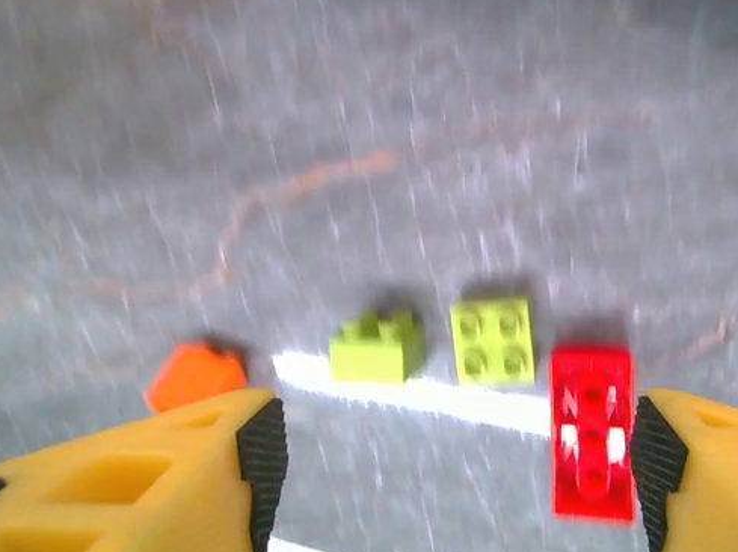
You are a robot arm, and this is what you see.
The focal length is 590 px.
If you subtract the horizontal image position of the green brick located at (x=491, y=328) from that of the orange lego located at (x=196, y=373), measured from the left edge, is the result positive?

no

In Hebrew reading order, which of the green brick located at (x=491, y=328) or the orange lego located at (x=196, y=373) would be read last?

the orange lego

